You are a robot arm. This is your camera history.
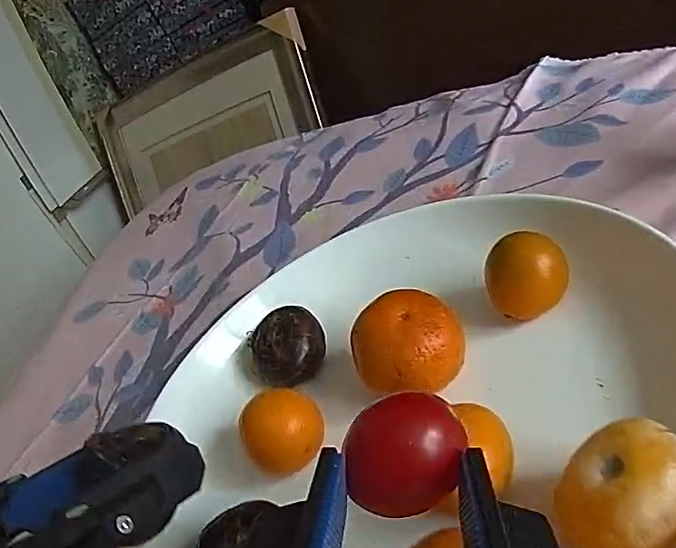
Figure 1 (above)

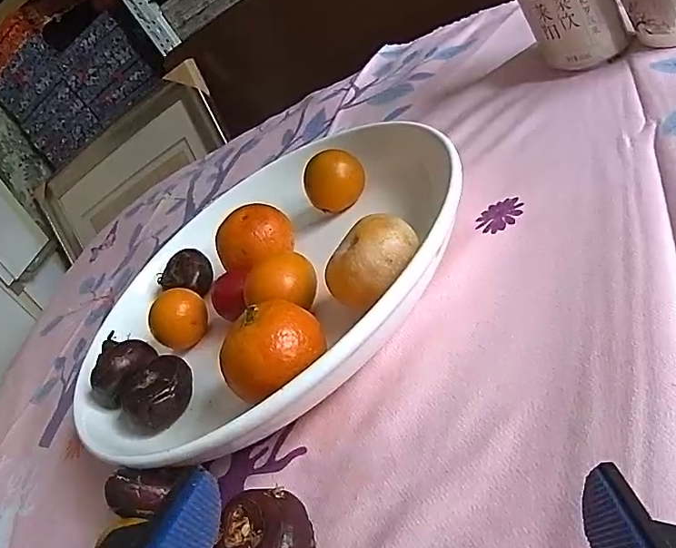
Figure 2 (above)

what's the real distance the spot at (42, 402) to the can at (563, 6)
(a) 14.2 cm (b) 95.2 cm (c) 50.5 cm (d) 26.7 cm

(c) 50.5 cm

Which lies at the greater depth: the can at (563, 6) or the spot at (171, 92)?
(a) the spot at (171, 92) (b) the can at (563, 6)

(a) the spot at (171, 92)

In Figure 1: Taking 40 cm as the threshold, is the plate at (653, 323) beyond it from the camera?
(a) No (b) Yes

(a) No

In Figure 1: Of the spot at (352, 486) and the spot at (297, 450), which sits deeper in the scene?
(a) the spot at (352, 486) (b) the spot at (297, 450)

(b) the spot at (297, 450)

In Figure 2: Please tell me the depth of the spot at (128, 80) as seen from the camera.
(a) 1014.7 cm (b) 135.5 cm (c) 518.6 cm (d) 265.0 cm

(b) 135.5 cm

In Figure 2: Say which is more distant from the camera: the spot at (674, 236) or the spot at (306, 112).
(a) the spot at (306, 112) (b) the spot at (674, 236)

(a) the spot at (306, 112)

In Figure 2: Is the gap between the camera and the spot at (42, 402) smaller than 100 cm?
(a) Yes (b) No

(a) Yes

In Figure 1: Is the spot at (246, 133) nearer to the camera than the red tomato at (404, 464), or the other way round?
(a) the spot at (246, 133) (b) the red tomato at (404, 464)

(b) the red tomato at (404, 464)

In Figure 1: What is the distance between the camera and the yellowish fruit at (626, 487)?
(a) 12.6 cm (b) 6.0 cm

(a) 12.6 cm

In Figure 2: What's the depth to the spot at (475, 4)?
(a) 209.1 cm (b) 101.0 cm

(b) 101.0 cm

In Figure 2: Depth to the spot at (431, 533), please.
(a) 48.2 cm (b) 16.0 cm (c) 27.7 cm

(b) 16.0 cm

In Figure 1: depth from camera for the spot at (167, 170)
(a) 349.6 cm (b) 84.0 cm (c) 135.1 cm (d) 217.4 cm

(c) 135.1 cm

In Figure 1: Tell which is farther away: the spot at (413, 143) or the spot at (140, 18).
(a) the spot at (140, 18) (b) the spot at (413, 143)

(a) the spot at (140, 18)

